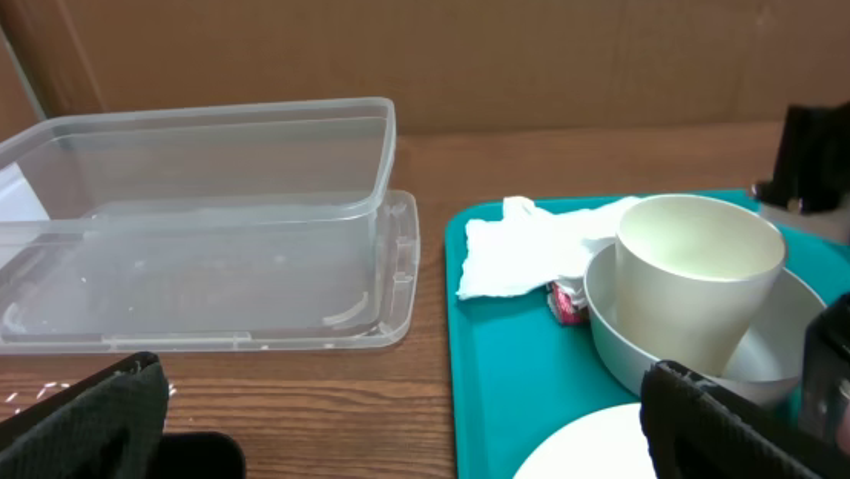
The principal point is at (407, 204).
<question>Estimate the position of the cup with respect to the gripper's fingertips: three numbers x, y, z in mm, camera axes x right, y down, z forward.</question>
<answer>(158, -9, 170)</answer>
